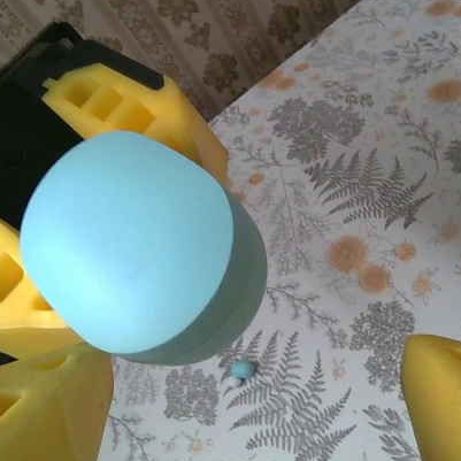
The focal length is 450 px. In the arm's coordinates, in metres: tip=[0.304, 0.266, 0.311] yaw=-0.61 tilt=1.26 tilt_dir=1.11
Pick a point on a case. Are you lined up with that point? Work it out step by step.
Case: at (133, 245)
Where the gripper would land if lowered vertically: (257, 358)
Error right in the image ≈ -0.012 m
Error up in the image ≈ 0.012 m
Image right, in the arm's axes = (cos(yaw), sin(yaw)) = (cos(-0.61), sin(-0.61)) = (0.820, -0.573)
Image up, in the arm's axes = (-sin(yaw), cos(yaw)) = (0.573, 0.820)
Move = error right · image right + error up · image up = -0.012 · (0.820, -0.573) + 0.012 · (0.573, 0.820) = (-0.003, 0.017) m
Goal = tip + move = (0.304, 0.266) + (-0.003, 0.017) = (0.301, 0.283) m
Distance to move = √((-0.003)² + 0.017²) = 0.017 m
Lined up (within 0.02 m)? 0.017 < 0.02, so yes
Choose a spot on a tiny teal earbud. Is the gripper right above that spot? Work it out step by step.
Tiny teal earbud: at (240, 371)
Where the gripper would land if lowered vertically: (257, 358)
Error right in the image ≈ -0.142 m
Error up in the image ≈ 0.132 m, ignoring height (the point only appears below the landing spot because of the viewpoint)
Image right, in the arm's axes = (cos(yaw), sin(yaw)) = (cos(-0.61), sin(-0.61)) = (0.820, -0.573)
Image up, in the arm's axes = (-sin(yaw), cos(yaw)) = (0.573, 0.820)
Move = error right · image right + error up · image up = -0.142 · (0.820, -0.573) + 0.132 · (0.573, 0.820) = (-0.041, 0.190) m
Goal = tip + move = (0.304, 0.266) + (-0.041, 0.190) = (0.263, 0.456) m
Distance to move = √((-0.041)² + 0.190²) = 0.194 m
Lined up (within 0.02 m)? 0.194 ≥ 0.02, so no
